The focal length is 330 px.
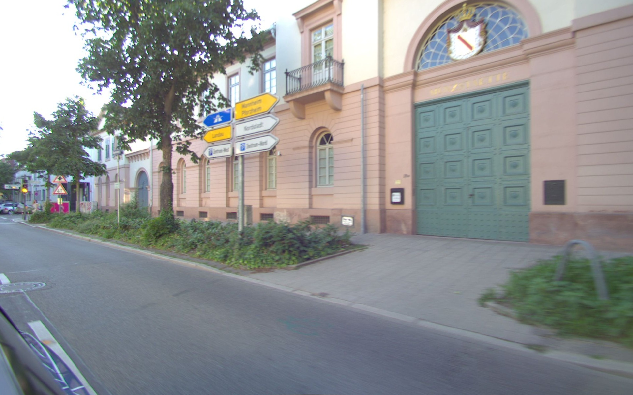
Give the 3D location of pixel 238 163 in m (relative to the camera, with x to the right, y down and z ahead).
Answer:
(-4.20, -1.83, 18.95)

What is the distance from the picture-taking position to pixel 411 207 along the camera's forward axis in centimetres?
1134

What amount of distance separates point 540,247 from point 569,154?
96.2 inches

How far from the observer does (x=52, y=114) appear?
1993 cm

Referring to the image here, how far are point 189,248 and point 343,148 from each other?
6556mm

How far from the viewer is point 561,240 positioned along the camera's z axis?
8.50 meters

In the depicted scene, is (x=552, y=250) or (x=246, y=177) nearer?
(x=552, y=250)

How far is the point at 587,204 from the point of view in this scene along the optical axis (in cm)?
790

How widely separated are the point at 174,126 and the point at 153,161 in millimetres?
16881

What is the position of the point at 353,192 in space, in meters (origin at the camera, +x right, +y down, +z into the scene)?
(1.59, -0.15, 12.41)

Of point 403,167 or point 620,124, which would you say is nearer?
point 620,124

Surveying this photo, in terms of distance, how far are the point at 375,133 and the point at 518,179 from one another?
469cm

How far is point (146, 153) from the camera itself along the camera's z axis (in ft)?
88.7

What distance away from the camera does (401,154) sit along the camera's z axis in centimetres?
1158

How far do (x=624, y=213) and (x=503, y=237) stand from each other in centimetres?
277

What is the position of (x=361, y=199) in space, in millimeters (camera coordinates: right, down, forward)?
(1844, 133, 12203)

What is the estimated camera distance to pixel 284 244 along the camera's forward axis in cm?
742

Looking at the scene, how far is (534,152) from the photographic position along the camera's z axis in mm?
8974

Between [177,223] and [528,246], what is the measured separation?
11428 millimetres

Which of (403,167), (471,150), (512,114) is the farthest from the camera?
(403,167)

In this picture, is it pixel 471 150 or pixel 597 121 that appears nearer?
pixel 597 121

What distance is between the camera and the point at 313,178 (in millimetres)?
14101

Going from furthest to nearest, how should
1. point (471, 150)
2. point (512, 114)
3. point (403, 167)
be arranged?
point (403, 167) → point (471, 150) → point (512, 114)
